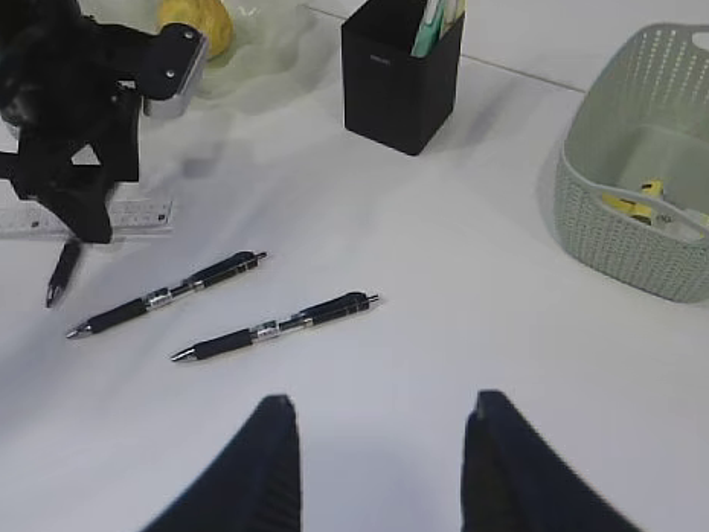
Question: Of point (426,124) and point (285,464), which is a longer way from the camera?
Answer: Point (426,124).

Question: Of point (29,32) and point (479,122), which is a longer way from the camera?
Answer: Point (479,122).

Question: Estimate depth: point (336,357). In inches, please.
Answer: 20.2 in.

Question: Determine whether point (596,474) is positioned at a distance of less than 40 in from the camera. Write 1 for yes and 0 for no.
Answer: 1

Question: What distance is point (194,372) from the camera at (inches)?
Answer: 20.1 in.

